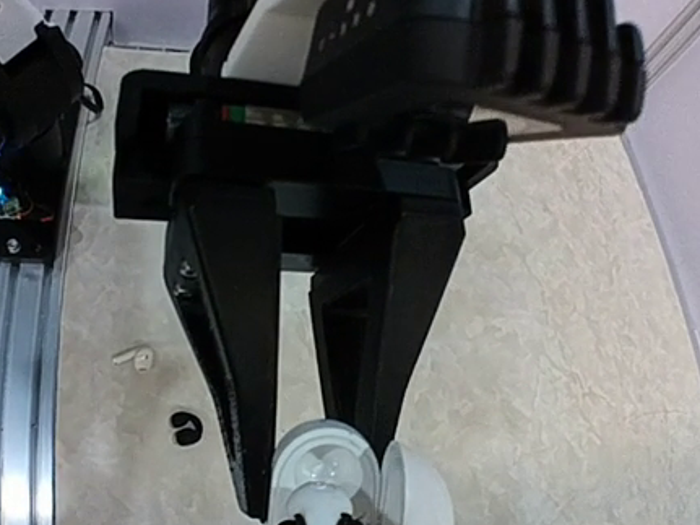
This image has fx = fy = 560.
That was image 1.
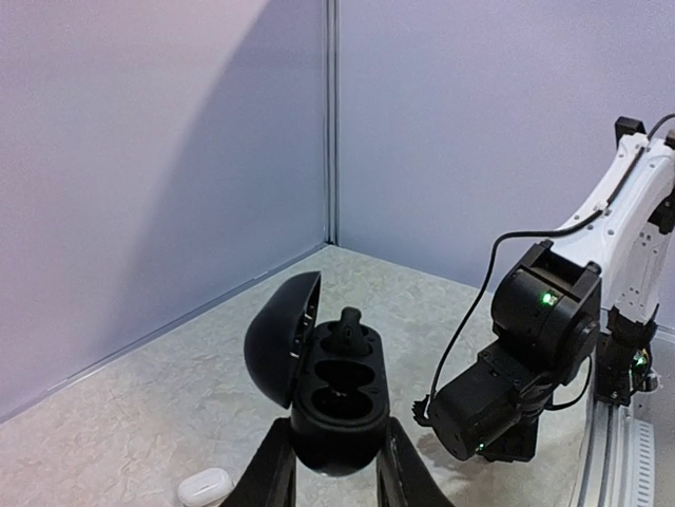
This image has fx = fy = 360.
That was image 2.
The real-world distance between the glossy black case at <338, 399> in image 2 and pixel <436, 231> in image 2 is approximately 827 mm.
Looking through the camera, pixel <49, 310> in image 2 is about 453 mm away.
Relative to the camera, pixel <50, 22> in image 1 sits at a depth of 520 mm.
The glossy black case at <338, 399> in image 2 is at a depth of 81 mm.
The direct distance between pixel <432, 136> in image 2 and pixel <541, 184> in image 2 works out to 271 mm.
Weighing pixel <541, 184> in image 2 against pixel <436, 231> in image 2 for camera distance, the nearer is pixel <541, 184> in image 2.
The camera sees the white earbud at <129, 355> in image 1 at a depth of 400 mm.
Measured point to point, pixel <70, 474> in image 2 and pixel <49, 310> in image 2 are 266 mm apart.
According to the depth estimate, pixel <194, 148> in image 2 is 629 mm from the camera.
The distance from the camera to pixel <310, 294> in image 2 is 102 mm.
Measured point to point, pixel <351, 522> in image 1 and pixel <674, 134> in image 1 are 790 mm apart.
